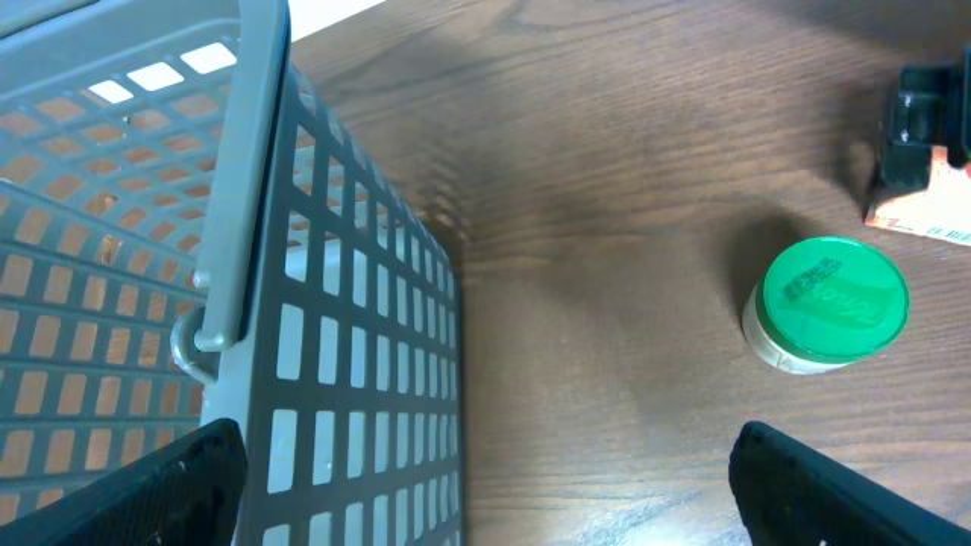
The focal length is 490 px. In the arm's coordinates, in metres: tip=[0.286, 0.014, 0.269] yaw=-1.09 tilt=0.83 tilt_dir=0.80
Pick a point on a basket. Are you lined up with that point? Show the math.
Basket: pixel (220, 255)
Where the gripper would land if it went straight down: (611, 440)
Gap right in the image: about -0.074 m
Gap up in the image: about 0.046 m
Image right, in the arm's axes = (cos(yaw), sin(yaw)) = (cos(-1.09), sin(-1.09)) = (0.462, -0.887)
Image up, in the arm's axes = (-sin(yaw), cos(yaw)) = (0.887, 0.462)
Move = gap right * image right + gap up * image up = -0.074 * (0.462, -0.887) + 0.046 * (0.887, 0.462) = (0.007, 0.087) m
Goal = tip + move = (0.286, 0.014) + (0.007, 0.087) = (0.293, 0.101) m
Length of the move = sqrt(0.007^2 + 0.087^2) = 0.087 m
Lined up (within 0.02 m)? 0.087 >= 0.02, so no
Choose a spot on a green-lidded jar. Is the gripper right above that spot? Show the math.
Green-lidded jar: pixel (827, 308)
Where the gripper would land if it went straight down: (611, 440)
Gap right in the image: about 0.120 m
Gap up in the image: about 0.065 m
Image right, in the arm's axes = (cos(yaw), sin(yaw)) = (cos(-1.09), sin(-1.09)) = (0.462, -0.887)
Image up, in the arm's axes = (-sin(yaw), cos(yaw)) = (0.887, 0.462)
Move = gap right * image right + gap up * image up = 0.120 * (0.462, -0.887) + 0.065 * (0.887, 0.462) = (0.113, -0.076) m
Goal = tip + move = (0.286, 0.014) + (0.113, -0.076) = (0.399, -0.062) m
Length of the move = sqrt(0.113^2 + (-0.076)^2) = 0.136 m
Lined up (within 0.02 m)? 0.136 >= 0.02, so no
